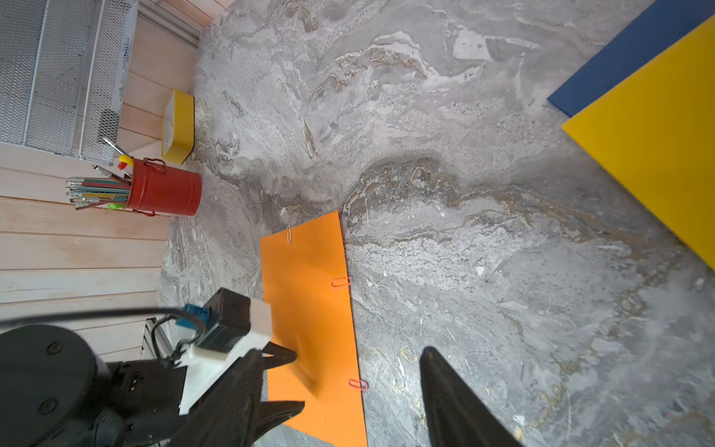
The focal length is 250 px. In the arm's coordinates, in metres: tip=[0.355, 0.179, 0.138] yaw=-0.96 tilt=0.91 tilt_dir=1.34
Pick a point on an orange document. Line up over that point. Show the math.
Orange document: pixel (306, 292)
Where the gripper would land: (452, 316)
Error right in the picture ≈ -0.164 m
Error up in the picture ≈ 0.004 m
Picture right, in the arm's axes = (cos(yaw), sin(yaw)) = (cos(-0.96), sin(-0.96)) = (0.574, -0.819)
Picture up, in the arm's axes = (-sin(yaw), cos(yaw)) = (0.819, 0.574)
Move = error right · picture right + error up · picture up = -0.164 · (0.574, -0.819) + 0.004 · (0.819, 0.574) = (-0.091, 0.137) m
Goal = tip + move = (0.355, 0.179) + (-0.091, 0.137) = (0.264, 0.316) m
Length of the move = √((-0.091)² + 0.137²) = 0.164 m
Lined up before the move (within 0.02 m)? 0.164 ≥ 0.02, so no
